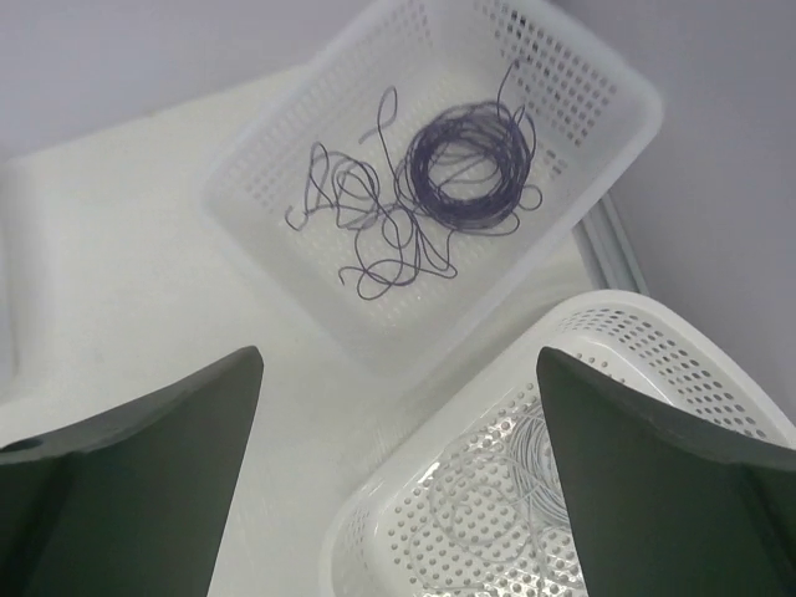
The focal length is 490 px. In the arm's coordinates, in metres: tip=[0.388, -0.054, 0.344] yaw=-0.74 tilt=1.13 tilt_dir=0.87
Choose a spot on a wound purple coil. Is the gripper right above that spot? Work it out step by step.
Wound purple coil: pixel (423, 174)
Going straight down, the gripper lands at: (430, 405)
Error right in the image ≈ -0.002 m
Error up in the image ≈ 0.234 m
Image right, in the arm's axes = (cos(yaw), sin(yaw)) = (cos(-0.74), sin(-0.74)) = (0.738, -0.674)
Image up, in the arm's axes = (-sin(yaw), cos(yaw)) = (0.674, 0.738)
Move = error right × image right + error up × image up = -0.002 × (0.738, -0.674) + 0.234 × (0.674, 0.738) = (0.156, 0.174) m
Goal = tip + move = (0.388, -0.054) + (0.156, 0.174) = (0.544, 0.120) m
Length of the move = √(0.156² + 0.174²) = 0.234 m
Lined up (within 0.02 m)? 0.234 ≥ 0.02, so no
